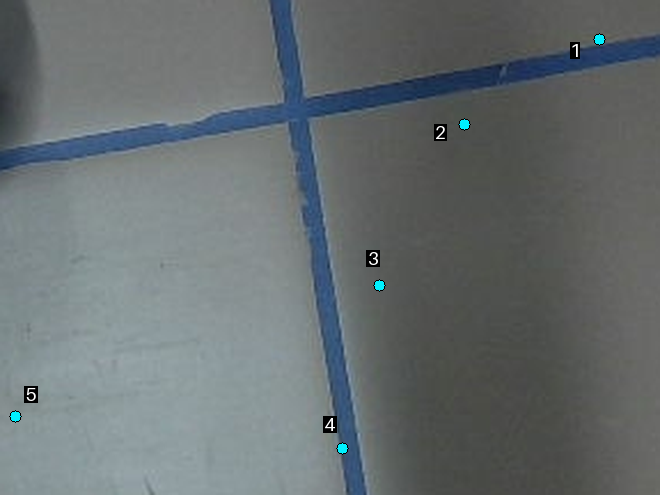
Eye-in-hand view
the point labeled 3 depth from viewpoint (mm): 534
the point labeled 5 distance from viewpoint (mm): 533
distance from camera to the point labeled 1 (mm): 526
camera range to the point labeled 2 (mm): 527
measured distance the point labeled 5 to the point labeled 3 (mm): 198
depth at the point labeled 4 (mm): 543
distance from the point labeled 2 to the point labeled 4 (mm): 173
